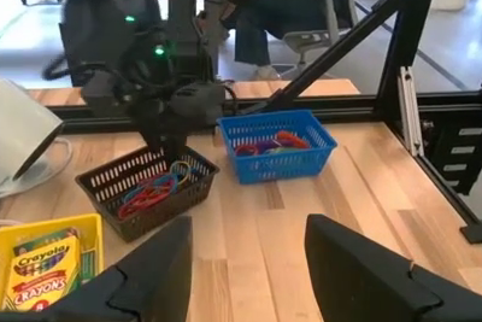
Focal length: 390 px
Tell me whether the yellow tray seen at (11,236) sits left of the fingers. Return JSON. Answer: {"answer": true}
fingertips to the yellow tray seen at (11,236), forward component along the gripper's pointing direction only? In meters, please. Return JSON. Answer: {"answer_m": 0.276}
